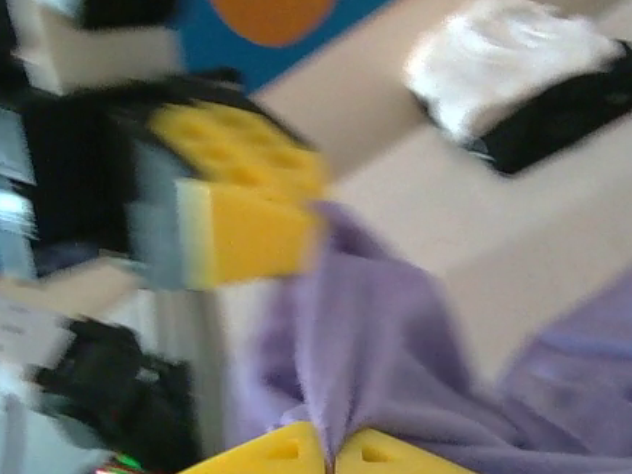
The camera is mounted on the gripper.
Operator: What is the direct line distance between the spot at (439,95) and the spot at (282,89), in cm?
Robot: 20.2
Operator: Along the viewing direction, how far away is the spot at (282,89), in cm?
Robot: 72.3
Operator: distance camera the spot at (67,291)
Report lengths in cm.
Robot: 77.4
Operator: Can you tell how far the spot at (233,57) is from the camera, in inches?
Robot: 27.1
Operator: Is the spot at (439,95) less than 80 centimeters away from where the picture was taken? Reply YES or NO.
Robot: YES
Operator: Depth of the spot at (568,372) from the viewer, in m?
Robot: 0.384
